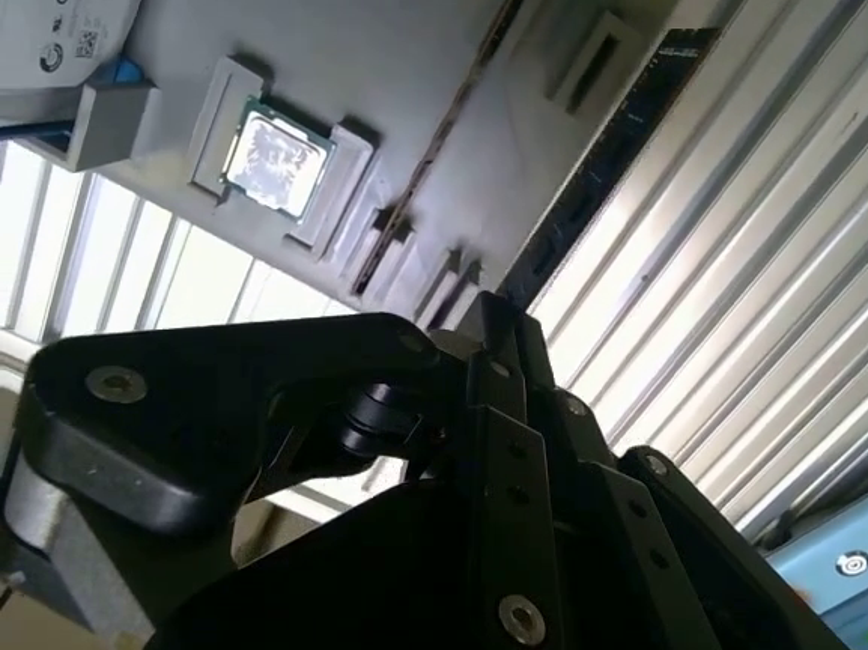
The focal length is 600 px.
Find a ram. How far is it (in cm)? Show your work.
Location: (617, 160)
Opposite edges: (513, 300), (697, 29)
Span in the image = √((697 − 513)² + (300 − 29)²) = 328 px
Real span ≈ 7.8 cm
Depth = focal length × real span ÷ span in the image = 600 × 7.8 ÷ 328 = 14.3 cm
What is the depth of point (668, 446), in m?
0.316
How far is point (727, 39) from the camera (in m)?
0.229
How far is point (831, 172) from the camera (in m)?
0.251
